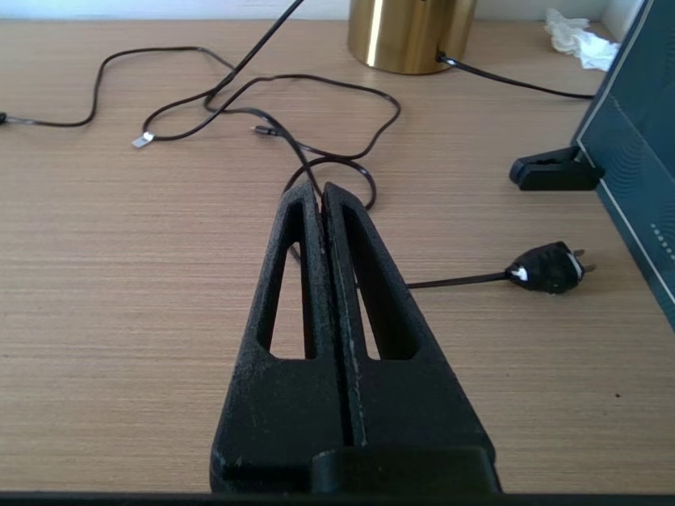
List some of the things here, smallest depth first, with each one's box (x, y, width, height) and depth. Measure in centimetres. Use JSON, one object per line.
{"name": "black power plug", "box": [506, 241, 89, 53], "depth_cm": 34.2}
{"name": "black plastic clip", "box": [509, 147, 96, 43], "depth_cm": 39.8}
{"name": "crumpled white tissue", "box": [544, 8, 74, 63], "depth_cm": 52.5}

